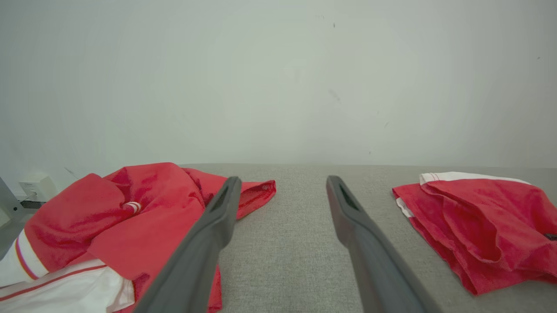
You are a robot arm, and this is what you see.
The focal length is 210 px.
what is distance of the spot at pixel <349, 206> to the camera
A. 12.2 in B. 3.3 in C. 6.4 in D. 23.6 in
B.
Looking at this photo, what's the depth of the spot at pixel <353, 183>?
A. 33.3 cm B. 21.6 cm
A.
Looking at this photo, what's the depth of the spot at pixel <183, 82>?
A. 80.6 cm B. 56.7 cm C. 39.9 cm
B.
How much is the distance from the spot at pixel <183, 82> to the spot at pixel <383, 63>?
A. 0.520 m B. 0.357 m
A.
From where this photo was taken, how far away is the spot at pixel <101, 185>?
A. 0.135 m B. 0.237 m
B.
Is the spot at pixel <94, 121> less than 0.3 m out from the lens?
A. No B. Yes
A.
